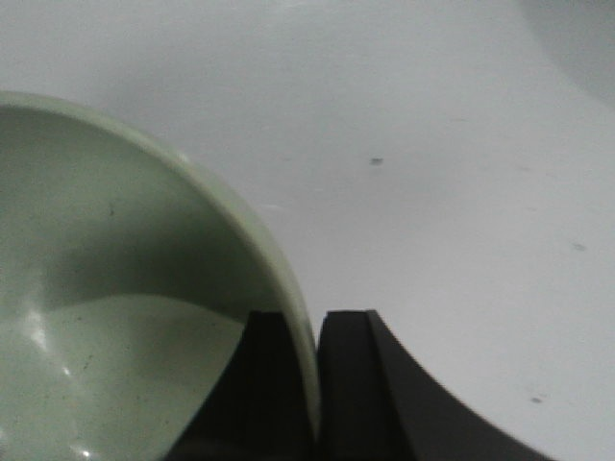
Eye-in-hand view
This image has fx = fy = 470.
depth to the point at (x=373, y=390) ... 86 mm
the green bowl located at (x=116, y=318) z distance from camera ... 160 mm
range to the point at (x=599, y=327) ... 240 mm
camera range to the point at (x=247, y=347) ... 97 mm
